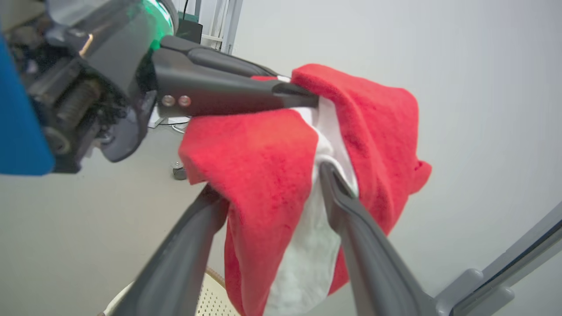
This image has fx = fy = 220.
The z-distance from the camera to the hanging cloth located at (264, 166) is 84 mm.
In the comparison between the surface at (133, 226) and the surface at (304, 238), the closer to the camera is the surface at (304, 238).
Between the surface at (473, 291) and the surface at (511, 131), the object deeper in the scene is the surface at (473, 291).
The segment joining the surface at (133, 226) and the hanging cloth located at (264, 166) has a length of 695 mm.
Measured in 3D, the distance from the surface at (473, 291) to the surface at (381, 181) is 765 mm.
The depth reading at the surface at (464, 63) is 446 mm.
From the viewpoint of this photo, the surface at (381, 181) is 97 mm away.
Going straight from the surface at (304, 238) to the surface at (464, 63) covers 569 mm.
